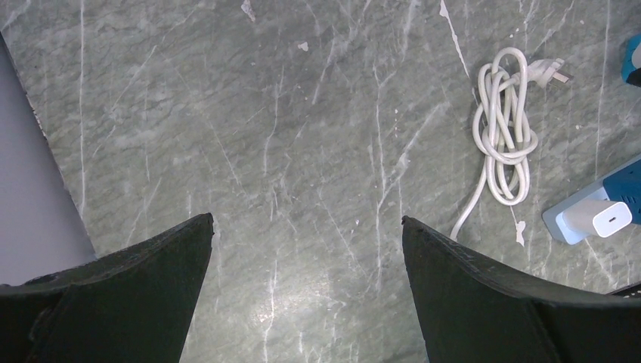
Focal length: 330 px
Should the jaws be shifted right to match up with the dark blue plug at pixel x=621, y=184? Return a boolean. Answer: True
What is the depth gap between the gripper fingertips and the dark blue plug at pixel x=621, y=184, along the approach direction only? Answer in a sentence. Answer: In the gripper's forward direction, the gap from the tips to the dark blue plug at pixel x=621, y=184 measures 155 millimeters.
